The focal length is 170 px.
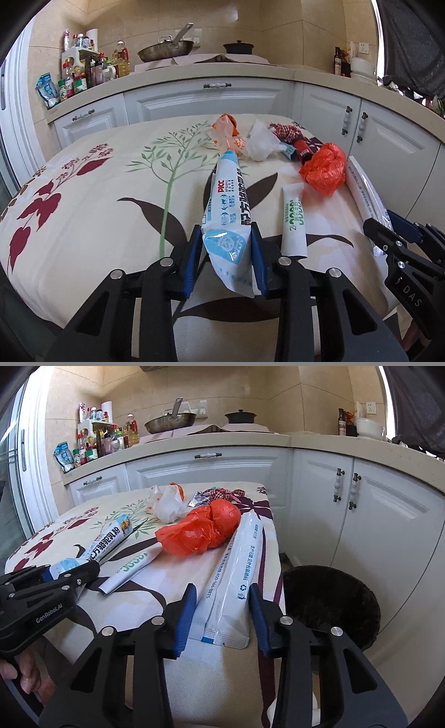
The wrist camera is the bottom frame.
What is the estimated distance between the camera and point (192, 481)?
28.91 inches

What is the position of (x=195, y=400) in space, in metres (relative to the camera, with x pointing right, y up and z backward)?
(-0.199, 1.060, -0.912)

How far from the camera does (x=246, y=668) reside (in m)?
0.080

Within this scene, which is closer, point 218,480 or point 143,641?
point 143,641

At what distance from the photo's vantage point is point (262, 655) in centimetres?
8.6

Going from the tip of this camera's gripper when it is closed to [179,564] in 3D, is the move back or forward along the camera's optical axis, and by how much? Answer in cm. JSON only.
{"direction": "forward", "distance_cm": 3.8}

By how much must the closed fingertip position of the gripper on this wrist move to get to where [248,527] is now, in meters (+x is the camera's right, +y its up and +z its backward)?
(0.024, 0.055, -0.041)

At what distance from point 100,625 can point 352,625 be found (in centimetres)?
49.4

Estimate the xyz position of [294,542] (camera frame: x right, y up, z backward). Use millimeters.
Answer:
(390, 18, -872)

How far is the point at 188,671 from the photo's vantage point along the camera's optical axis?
7.9 centimetres

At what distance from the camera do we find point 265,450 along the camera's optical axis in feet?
2.274

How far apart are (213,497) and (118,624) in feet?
0.775

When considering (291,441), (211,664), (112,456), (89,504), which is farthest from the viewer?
(291,441)

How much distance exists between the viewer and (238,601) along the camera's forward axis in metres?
0.114

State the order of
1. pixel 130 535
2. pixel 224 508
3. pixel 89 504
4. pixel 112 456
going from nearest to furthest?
1. pixel 224 508
2. pixel 130 535
3. pixel 89 504
4. pixel 112 456

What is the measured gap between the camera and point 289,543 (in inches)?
37.29

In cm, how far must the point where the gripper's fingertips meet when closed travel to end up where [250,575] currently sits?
2.4

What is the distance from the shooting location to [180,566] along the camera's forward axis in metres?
0.164

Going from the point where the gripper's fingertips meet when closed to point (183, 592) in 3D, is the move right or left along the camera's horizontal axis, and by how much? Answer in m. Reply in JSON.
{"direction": "left", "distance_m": 0.034}

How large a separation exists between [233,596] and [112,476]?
0.833 m

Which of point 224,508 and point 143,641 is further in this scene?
point 224,508

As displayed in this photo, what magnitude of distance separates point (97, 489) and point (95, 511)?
41.2 cm

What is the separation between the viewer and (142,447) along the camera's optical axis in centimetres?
60.1

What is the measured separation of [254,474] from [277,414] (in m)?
0.673

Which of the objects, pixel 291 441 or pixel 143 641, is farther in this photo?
pixel 291 441

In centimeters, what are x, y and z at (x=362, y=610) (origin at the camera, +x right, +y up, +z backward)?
(33.9, -15.7, -29.4)

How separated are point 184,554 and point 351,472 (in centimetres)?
54.6
